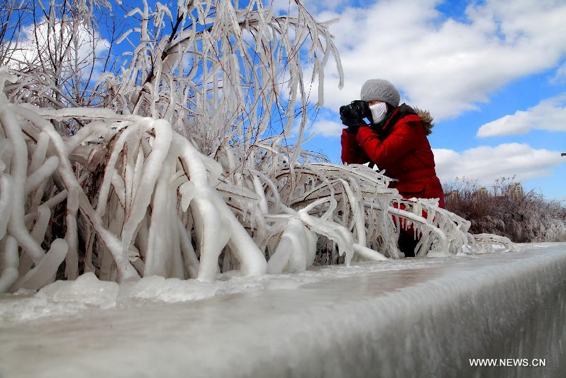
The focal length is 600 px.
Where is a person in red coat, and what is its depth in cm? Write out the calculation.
Pixel: (392, 145)
Endpoints: (363, 85), (413, 255)
Apparent span = sqrt((413 - 363)^2 + (255 - 85)^2) = 177 px
True span ≈ 97.7 cm
Distance = focal length * true span / apparent span = 600 * 97.7 / 177 = 331.2 cm
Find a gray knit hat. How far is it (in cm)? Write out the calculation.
Pixel: (380, 92)
Endpoints: (361, 87), (399, 97)
Apparent span = sqrt((399 - 361)^2 + (97 - 87)^2) = 39 px
True span ≈ 24.0 cm
Distance = focal length * true span / apparent span = 600 * 24.0 / 39 = 369.2 cm
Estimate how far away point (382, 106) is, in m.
3.61
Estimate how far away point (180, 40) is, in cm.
191.6
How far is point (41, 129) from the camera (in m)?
1.69
